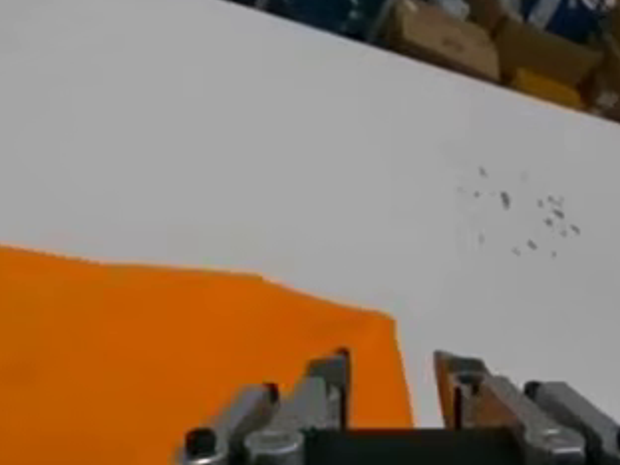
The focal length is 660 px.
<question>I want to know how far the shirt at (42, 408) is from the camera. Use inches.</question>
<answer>11.0 inches</answer>
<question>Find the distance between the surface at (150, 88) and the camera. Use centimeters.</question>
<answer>41.8 centimeters</answer>
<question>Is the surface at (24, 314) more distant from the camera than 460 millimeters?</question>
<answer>no</answer>
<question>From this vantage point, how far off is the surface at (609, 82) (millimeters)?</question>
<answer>1984 millimeters</answer>
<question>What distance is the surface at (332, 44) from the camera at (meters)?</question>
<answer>0.531 meters</answer>
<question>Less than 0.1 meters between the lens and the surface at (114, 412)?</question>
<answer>no</answer>
